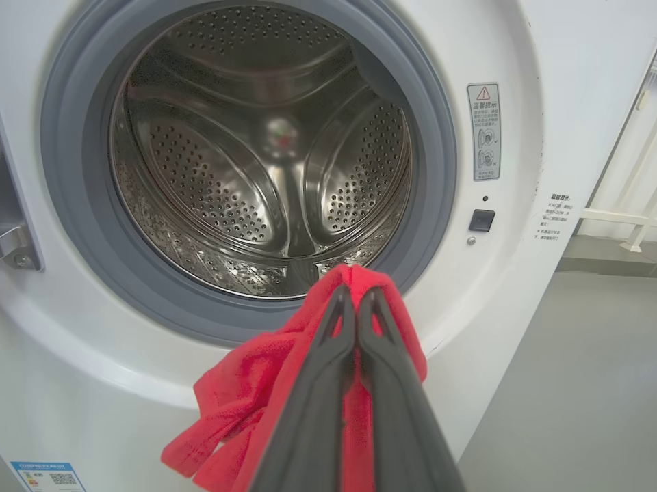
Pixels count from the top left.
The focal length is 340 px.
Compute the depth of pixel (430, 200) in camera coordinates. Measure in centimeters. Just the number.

29.5

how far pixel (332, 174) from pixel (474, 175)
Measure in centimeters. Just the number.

37.2

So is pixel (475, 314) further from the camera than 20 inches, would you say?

No

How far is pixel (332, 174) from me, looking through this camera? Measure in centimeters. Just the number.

63.2

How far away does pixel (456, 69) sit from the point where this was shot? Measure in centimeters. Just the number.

24.4

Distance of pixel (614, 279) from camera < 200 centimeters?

Yes

